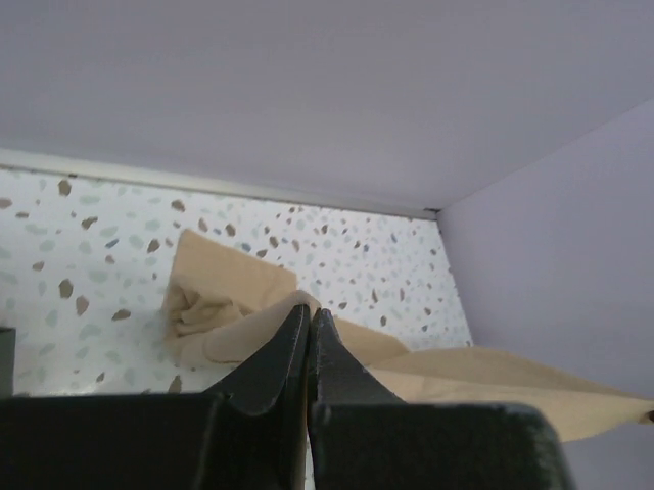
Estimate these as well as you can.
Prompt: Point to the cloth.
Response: <226, 307>

